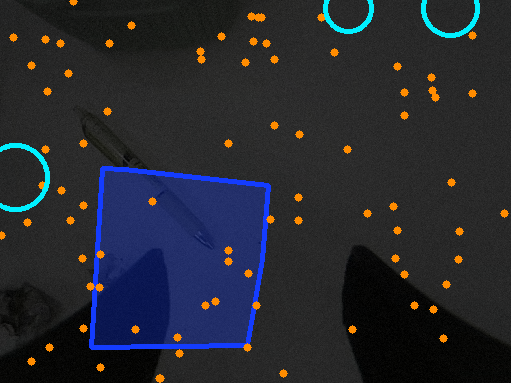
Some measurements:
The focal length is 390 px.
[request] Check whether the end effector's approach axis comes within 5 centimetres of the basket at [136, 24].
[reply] No
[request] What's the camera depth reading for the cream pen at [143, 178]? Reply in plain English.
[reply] The camera depth at the cream pen at [143, 178] is 28 centimetres.
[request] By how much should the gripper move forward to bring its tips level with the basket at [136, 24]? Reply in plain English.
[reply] Along the tool axis, the basket at [136, 24] sits beyond the tool tip by 16 centimetres.
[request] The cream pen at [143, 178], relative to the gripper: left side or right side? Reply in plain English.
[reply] Measured against the claw, the cream pen at [143, 178] lies left.
